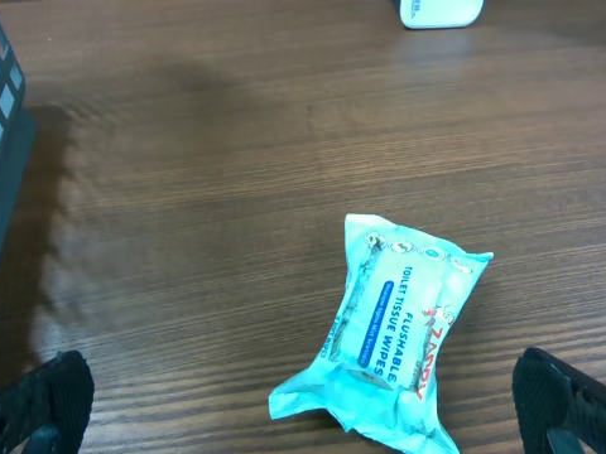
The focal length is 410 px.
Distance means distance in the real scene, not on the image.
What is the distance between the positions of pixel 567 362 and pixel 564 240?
86 mm

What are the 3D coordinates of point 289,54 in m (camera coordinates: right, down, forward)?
(-0.013, -0.175, 0.415)

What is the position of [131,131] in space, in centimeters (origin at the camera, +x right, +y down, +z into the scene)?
(-14.3, -8.0, 34.2)

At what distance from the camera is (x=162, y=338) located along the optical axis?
22.7 centimetres

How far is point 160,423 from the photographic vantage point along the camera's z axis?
0.199m

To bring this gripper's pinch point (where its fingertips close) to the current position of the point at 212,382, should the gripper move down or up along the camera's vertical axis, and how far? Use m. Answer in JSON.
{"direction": "down", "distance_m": 0.046}

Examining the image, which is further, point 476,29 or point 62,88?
point 476,29

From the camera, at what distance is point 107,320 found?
0.769ft

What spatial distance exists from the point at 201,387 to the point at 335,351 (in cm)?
7.9

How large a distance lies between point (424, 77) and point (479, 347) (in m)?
0.266

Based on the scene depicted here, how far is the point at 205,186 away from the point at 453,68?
0.875 feet

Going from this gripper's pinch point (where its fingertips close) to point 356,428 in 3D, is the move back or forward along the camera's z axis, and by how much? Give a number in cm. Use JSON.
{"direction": "forward", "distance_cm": 7.4}

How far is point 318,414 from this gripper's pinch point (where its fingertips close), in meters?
0.120

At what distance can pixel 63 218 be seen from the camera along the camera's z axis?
0.929 feet

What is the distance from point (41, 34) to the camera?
45.4 cm

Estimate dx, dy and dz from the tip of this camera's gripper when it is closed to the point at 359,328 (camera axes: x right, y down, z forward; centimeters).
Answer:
(2.5, 1.1, 8.7)

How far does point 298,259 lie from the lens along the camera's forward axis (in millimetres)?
258

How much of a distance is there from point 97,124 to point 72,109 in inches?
1.51

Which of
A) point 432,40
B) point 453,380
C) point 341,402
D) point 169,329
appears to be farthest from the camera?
point 432,40

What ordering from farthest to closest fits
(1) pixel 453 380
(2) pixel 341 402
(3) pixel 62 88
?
(3) pixel 62 88 > (1) pixel 453 380 > (2) pixel 341 402

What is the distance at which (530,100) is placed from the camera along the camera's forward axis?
36.0 cm

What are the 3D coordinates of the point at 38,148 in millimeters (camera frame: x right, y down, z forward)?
(-215, -64, 332)

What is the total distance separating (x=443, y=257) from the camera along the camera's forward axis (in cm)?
21.0

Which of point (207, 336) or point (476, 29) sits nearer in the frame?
point (207, 336)

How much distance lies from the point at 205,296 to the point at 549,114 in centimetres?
32.0

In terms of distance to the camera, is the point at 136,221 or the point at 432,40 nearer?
the point at 136,221

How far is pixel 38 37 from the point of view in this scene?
45.2 cm
